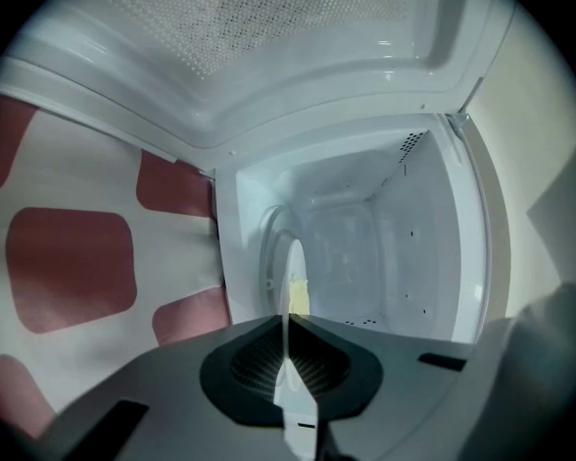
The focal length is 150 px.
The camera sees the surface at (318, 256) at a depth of 357 millimeters.
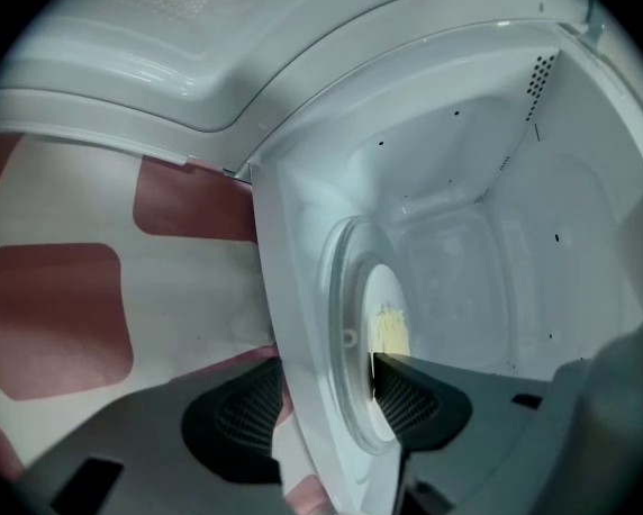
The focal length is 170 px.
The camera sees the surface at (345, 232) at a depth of 132 millimeters.
